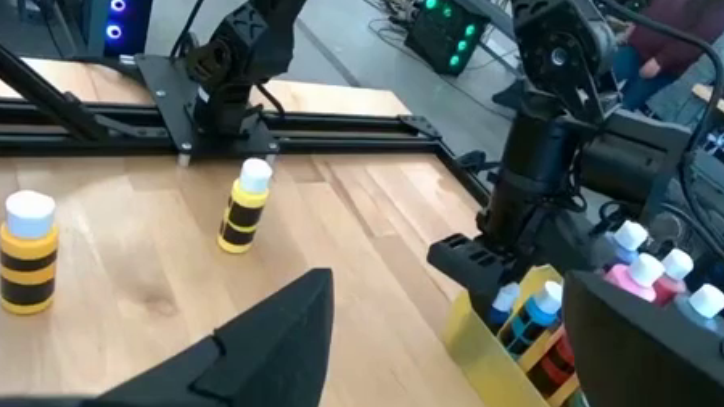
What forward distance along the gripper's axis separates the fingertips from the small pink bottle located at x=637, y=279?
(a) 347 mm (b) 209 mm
a
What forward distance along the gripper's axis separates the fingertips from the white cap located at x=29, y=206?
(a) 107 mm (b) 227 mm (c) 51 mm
b
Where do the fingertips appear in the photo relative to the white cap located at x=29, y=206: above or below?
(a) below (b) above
a
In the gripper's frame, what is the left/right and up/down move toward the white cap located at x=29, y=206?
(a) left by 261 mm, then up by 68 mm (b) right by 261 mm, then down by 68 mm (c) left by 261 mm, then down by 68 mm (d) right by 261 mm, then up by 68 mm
c
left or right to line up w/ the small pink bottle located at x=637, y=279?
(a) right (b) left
a
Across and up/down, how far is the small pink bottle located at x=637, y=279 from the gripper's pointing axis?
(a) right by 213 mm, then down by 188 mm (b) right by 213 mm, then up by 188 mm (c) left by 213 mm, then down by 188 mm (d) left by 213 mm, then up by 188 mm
a
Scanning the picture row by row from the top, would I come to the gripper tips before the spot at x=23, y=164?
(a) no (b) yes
a
